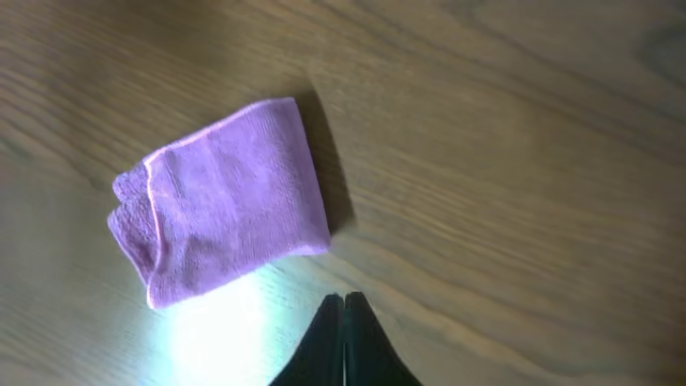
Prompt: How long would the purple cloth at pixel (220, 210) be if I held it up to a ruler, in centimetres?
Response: 16.9

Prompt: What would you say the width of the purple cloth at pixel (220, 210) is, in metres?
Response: 0.109

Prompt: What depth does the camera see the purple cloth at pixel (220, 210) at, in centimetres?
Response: 25.6

